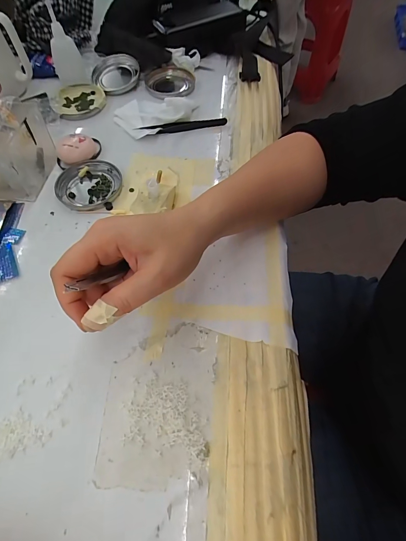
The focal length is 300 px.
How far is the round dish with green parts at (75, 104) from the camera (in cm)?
45.5
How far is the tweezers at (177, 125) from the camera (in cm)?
42.0
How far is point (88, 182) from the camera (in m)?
0.360
